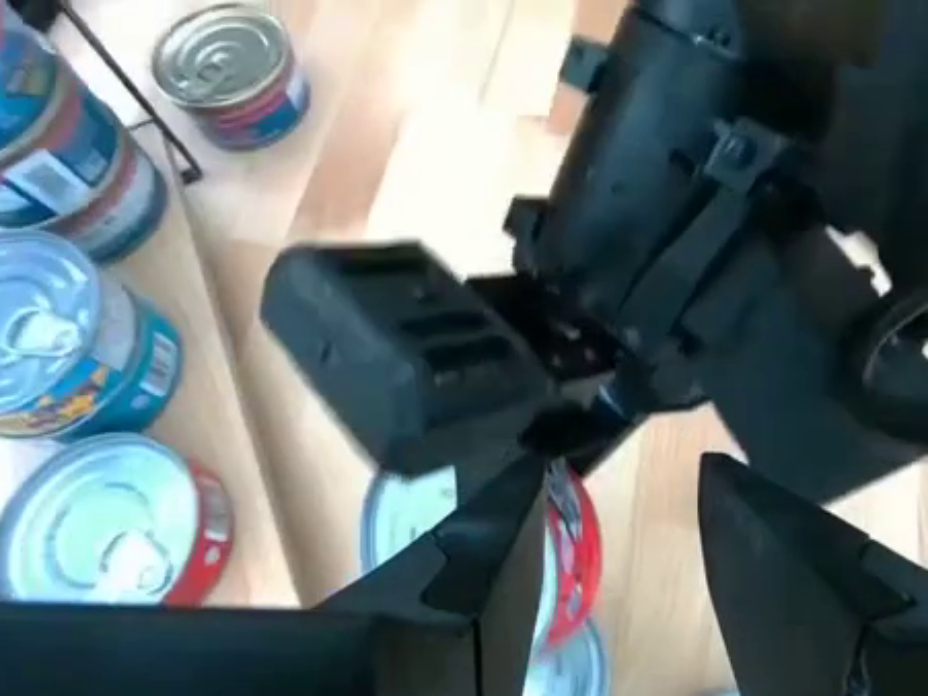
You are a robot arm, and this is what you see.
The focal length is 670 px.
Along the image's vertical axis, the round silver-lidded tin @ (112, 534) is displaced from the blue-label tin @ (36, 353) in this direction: down.
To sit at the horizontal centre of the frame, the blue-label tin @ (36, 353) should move right.
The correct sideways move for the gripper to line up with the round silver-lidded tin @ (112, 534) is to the left.
